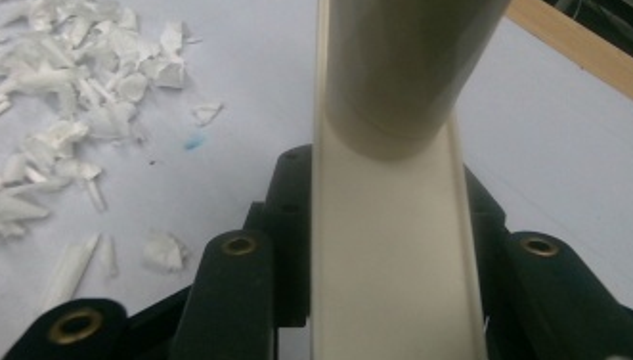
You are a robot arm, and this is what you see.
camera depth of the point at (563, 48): 35.7 centimeters
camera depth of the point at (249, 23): 27.9 centimeters
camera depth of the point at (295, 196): 8.7 centimeters
